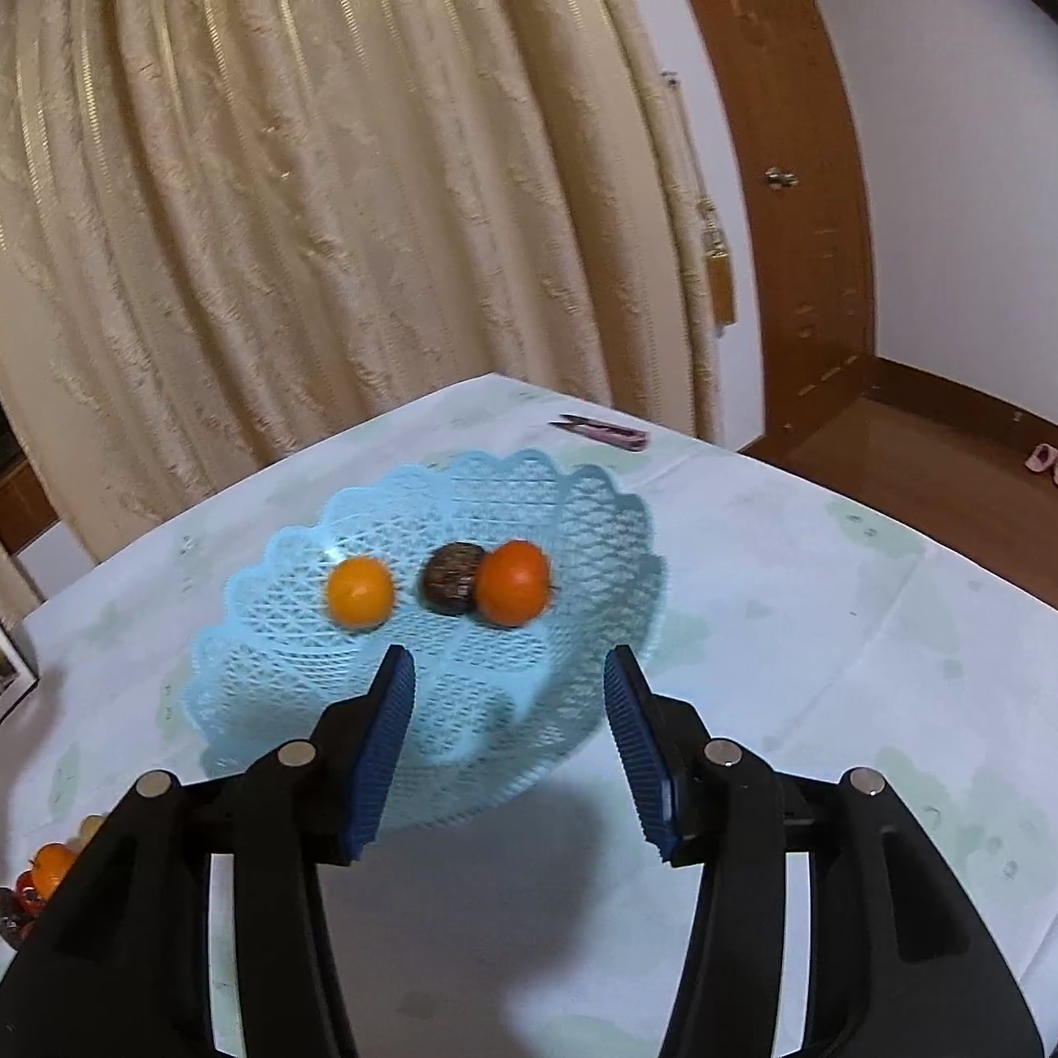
width of the large orange at (512, 585), in cm? Round it. Digits only.
Answer: 3
From the camera, how far is the light-blue lattice basket, in cm? Round it. Digits only.
Answer: 20
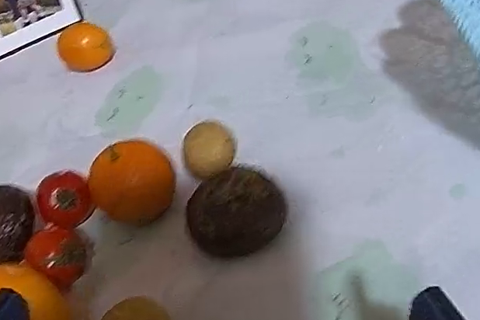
width of the dark round fruit at (235, 213), in cm? Round it. Digits only.
Answer: 4
From the camera, how far is the large orange at (132, 179), in cm? Round it. Digits only.
Answer: 20
